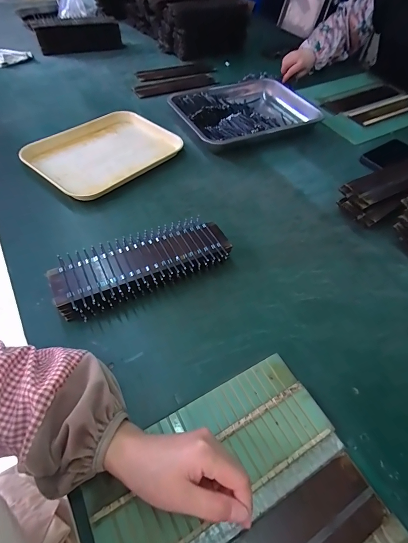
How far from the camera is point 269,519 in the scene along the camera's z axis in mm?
297

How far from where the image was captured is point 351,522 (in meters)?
0.300

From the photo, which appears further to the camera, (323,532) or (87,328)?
(87,328)

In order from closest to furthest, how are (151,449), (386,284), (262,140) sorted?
1. (151,449)
2. (386,284)
3. (262,140)

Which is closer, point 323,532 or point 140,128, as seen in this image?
point 323,532

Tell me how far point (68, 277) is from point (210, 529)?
336 millimetres

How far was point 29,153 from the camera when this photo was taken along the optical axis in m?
0.609

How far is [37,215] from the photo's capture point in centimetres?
53.4

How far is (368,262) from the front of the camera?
52.5cm

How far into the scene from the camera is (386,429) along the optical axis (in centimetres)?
36.0

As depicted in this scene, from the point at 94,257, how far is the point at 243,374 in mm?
269

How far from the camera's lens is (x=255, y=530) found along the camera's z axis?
0.291 metres

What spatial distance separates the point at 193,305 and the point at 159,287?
58mm

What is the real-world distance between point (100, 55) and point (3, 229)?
83.2 centimetres

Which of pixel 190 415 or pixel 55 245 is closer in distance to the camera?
pixel 190 415

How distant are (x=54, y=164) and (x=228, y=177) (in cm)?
36.6

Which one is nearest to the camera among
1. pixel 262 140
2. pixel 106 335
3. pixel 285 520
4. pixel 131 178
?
pixel 285 520

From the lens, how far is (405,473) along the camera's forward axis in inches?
13.11

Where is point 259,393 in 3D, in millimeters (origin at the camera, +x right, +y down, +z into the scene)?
(70, 152, 370)

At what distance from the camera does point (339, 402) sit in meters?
0.377

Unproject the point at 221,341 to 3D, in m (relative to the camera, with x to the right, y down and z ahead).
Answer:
(0.025, 0.099, 0.416)

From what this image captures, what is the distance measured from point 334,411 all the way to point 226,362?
0.145 m

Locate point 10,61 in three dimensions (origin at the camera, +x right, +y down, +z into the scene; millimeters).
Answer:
(-578, -628, 883)
